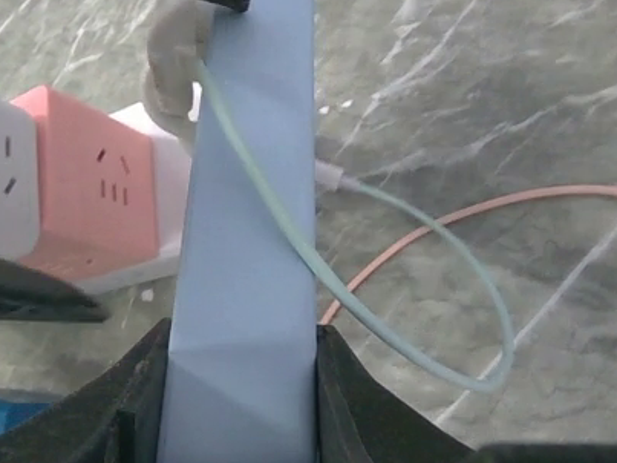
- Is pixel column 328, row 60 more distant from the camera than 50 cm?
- Nope
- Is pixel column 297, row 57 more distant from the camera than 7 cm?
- Yep
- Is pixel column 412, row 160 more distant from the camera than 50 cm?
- Nope
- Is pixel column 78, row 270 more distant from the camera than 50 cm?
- Nope
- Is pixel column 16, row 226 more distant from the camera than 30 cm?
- Nope
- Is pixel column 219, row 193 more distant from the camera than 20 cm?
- Nope
